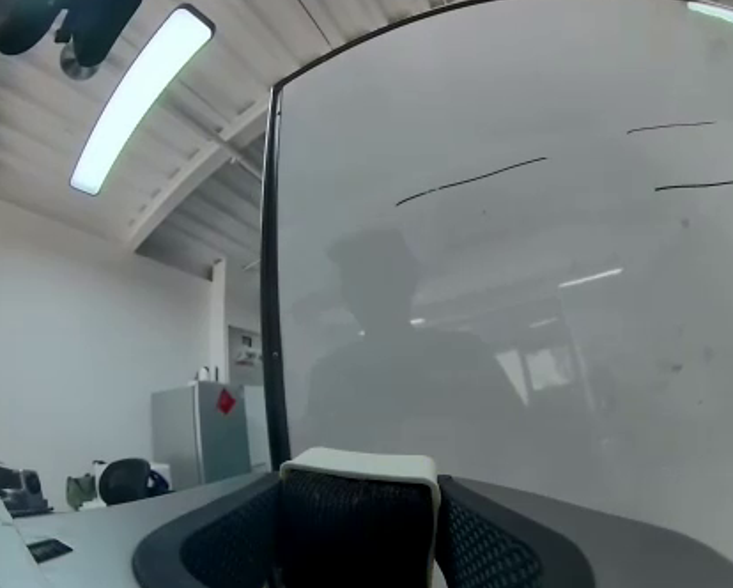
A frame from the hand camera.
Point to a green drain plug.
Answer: This photo doesn't show any green drain plug.
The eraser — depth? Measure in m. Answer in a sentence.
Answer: The z-distance from the camera to the eraser is 0.069 metres.
